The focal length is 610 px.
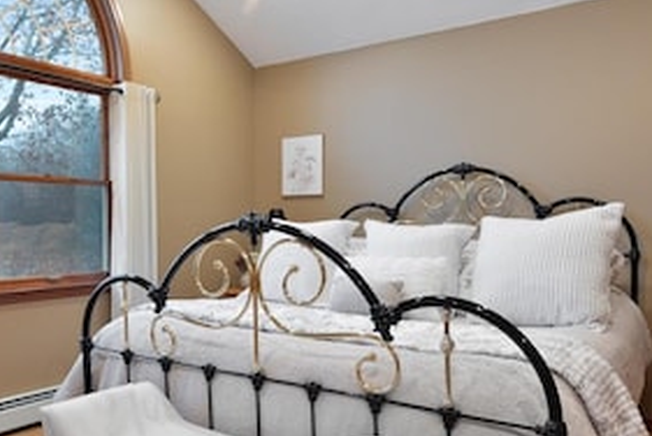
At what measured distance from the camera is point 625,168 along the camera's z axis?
3.35 meters

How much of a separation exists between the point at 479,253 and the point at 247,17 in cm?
245

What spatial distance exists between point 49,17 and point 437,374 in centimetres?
299

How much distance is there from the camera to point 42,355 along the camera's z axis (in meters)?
3.28

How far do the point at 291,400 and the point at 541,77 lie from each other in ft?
8.30

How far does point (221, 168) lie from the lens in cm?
439

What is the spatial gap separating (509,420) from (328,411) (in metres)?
0.54

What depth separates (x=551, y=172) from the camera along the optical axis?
3.53 metres

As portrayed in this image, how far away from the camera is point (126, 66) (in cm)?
363

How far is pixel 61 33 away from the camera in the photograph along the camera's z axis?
11.2ft

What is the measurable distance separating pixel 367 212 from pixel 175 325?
2.12 metres

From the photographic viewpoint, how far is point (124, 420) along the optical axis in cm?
193

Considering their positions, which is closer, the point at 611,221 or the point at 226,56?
the point at 611,221

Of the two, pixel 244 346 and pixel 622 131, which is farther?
pixel 622 131

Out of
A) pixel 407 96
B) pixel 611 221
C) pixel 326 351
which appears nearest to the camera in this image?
pixel 326 351

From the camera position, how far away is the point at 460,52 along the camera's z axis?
3835 millimetres

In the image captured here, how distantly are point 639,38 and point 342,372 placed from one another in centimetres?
259

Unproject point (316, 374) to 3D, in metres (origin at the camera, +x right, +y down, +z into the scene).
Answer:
(-0.04, 0.48, 1.86)

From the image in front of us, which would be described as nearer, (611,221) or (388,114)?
(611,221)

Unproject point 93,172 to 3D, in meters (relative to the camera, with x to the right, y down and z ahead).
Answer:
(-1.45, -0.27, 3.63)

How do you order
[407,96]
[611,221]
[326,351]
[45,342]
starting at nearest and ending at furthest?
[326,351] < [611,221] < [45,342] < [407,96]

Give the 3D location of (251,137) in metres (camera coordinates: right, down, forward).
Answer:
(-0.60, -0.61, 4.68)

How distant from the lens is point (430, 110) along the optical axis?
3.93 m
